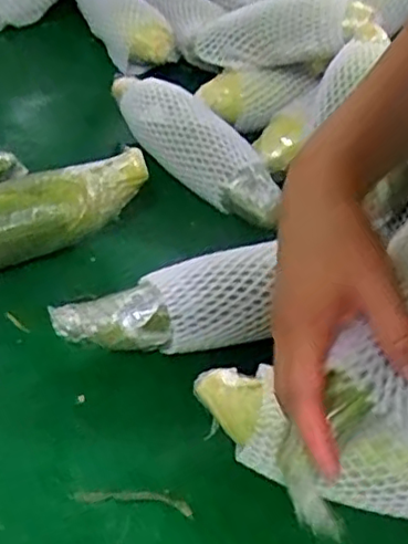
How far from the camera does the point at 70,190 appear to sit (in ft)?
1.942

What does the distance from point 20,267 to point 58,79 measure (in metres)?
0.576

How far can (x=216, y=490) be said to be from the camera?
0.469 meters

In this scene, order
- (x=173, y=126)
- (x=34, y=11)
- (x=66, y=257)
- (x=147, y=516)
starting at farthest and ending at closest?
(x=34, y=11)
(x=173, y=126)
(x=66, y=257)
(x=147, y=516)

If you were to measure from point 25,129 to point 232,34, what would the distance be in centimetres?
51.3

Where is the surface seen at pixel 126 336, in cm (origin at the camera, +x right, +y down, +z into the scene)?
(-5.9, 4.9, 51.4)

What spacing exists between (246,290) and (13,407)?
0.197 metres

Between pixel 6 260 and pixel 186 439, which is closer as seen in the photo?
pixel 186 439

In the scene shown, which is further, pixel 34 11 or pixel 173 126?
pixel 34 11

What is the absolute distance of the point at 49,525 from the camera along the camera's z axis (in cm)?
44.2

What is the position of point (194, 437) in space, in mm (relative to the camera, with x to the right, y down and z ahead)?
(-7, 121, 495)

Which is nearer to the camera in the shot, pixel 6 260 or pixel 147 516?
pixel 147 516

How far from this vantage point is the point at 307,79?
0.768m

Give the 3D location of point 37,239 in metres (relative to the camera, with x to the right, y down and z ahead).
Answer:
(-0.147, -0.029, 0.594)

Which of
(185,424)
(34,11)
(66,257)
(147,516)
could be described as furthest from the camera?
(34,11)

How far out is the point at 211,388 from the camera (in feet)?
1.554

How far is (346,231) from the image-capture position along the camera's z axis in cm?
35.1

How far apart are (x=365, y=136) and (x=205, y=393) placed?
207mm

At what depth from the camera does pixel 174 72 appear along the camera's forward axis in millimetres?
886

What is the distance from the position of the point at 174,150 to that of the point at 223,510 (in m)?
0.368

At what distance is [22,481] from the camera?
1.513ft

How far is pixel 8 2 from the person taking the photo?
3.086 feet

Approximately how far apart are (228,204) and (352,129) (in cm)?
30.5
